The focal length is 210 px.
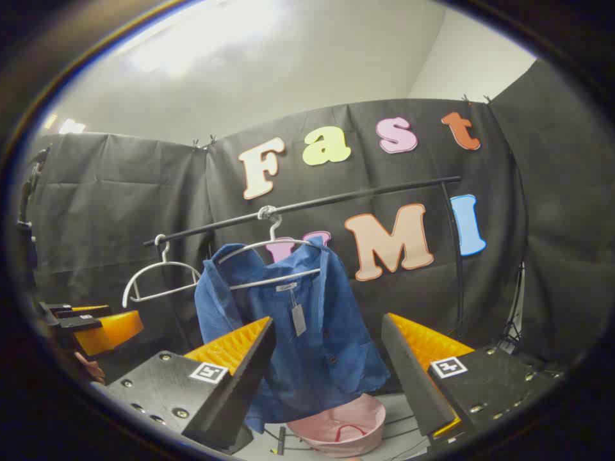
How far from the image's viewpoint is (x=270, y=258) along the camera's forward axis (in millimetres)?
976

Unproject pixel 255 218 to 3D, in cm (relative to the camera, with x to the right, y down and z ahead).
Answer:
(-12.8, -3.5, 49.2)

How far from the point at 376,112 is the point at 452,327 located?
1.316 m

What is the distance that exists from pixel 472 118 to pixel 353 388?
5.204 ft

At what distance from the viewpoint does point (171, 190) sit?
2.875 ft

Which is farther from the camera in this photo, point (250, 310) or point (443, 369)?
point (250, 310)

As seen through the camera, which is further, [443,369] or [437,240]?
[437,240]

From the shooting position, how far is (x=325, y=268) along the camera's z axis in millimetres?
509

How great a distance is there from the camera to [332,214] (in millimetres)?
890

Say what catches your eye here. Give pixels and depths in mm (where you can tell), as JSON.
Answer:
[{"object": "shirt", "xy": [299, 333], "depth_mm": 503}, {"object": "pink laundry hamper", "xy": [340, 426]}]

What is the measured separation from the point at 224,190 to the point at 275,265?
0.763m

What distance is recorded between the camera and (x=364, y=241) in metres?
0.838

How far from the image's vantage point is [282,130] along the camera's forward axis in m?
1.029

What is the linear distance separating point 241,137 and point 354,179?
0.755 metres

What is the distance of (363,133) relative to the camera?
0.905 m

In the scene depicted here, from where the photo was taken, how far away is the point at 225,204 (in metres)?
1.056

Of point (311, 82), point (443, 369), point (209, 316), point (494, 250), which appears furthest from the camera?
point (311, 82)

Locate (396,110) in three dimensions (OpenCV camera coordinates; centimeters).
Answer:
(46.6, -75.3, 86.2)
